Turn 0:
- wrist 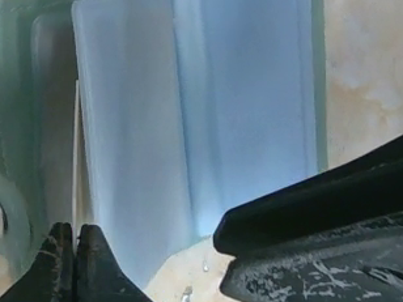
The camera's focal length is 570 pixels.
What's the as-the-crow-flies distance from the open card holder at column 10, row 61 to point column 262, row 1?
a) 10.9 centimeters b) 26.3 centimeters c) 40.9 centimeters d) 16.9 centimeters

a)

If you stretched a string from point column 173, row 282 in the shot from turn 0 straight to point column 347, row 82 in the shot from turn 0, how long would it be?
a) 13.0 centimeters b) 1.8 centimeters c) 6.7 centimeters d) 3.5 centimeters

a)

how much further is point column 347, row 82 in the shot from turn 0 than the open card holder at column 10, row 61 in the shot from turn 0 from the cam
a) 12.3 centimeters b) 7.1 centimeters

a)

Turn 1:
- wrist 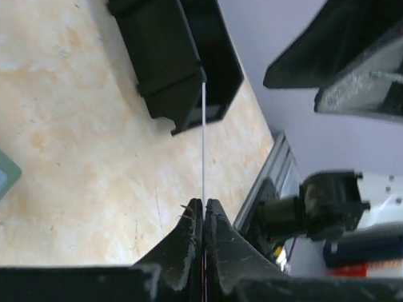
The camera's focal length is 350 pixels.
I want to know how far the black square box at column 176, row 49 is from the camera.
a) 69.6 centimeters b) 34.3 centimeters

b)

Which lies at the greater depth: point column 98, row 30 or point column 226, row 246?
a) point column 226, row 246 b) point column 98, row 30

b)

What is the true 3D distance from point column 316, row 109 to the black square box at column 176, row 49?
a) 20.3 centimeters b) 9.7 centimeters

a)

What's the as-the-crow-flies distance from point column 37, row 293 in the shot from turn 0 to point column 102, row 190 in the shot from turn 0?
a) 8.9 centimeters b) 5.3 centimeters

a)

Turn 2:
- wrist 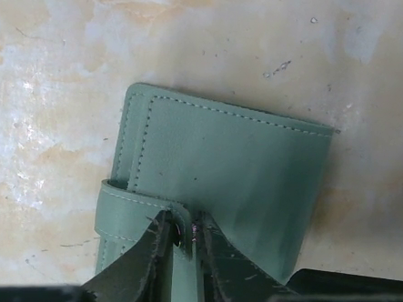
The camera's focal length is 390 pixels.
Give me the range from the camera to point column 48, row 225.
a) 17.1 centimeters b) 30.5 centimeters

a)

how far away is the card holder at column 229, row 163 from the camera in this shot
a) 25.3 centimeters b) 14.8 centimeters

b)

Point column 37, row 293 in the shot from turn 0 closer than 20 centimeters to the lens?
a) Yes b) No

a)

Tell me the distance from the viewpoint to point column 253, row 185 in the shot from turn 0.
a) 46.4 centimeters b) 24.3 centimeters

b)

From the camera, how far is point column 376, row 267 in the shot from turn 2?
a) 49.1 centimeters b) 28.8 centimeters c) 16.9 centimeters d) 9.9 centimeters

c)

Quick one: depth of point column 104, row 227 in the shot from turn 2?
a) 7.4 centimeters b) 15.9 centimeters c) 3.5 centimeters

b)

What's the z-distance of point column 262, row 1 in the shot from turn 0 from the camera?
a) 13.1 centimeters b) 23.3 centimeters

b)

